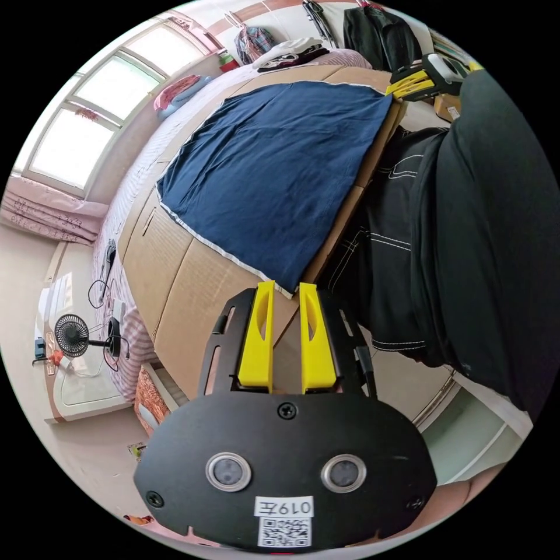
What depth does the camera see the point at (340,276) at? Its depth is about 0.242 m.
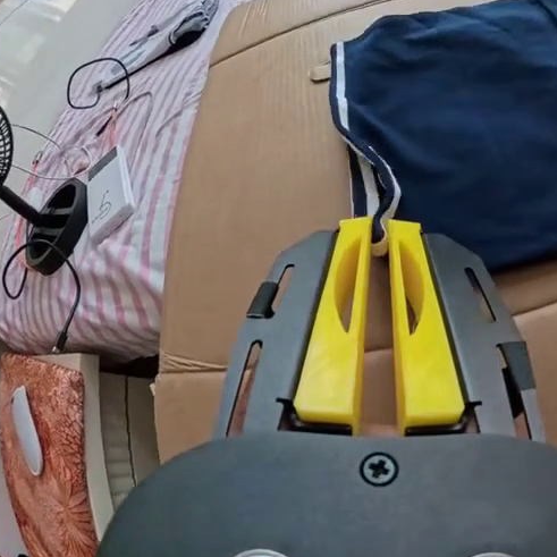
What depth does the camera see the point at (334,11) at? Its depth is about 0.413 m.
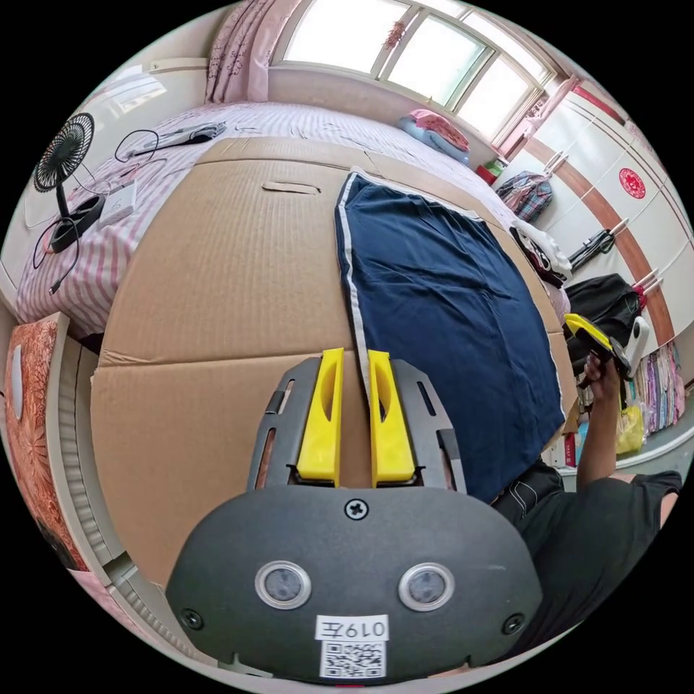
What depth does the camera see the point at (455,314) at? Its depth is about 0.306 m.
